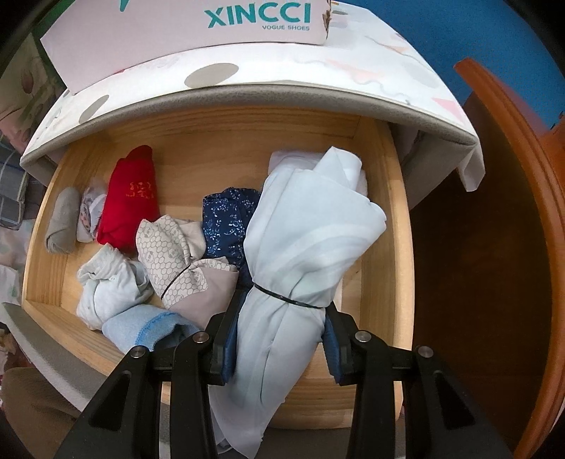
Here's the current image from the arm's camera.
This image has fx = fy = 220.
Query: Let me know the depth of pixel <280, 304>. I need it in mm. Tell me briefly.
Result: Depth: 91 millimetres.
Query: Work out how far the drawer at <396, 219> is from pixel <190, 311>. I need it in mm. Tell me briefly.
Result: About 162 millimetres.
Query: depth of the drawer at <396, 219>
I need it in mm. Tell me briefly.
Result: About 138 millimetres.
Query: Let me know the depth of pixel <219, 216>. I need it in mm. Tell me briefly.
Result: 177 millimetres, roughly.
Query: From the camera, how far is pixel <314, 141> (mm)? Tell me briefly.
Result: About 244 millimetres.
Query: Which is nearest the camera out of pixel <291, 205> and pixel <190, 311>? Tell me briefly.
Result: Looks like pixel <291, 205>.
